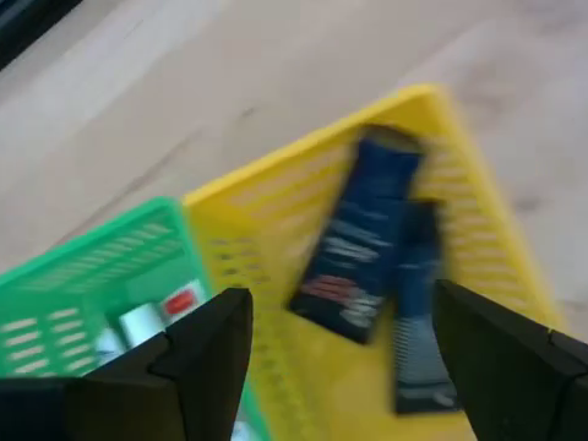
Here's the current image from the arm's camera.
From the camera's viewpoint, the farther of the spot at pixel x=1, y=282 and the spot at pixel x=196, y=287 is the spot at pixel x=196, y=287.
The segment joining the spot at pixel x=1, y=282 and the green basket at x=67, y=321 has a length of 5.2 centimeters.
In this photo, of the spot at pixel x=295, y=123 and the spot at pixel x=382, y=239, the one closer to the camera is the spot at pixel x=382, y=239.
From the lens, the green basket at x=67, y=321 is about 21.7 centimeters away.
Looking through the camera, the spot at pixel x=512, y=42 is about 19.1 centimeters away.
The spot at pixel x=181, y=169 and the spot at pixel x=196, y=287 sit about 6.6 centimeters from each other.
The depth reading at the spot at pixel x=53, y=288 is 19.9 centimeters.
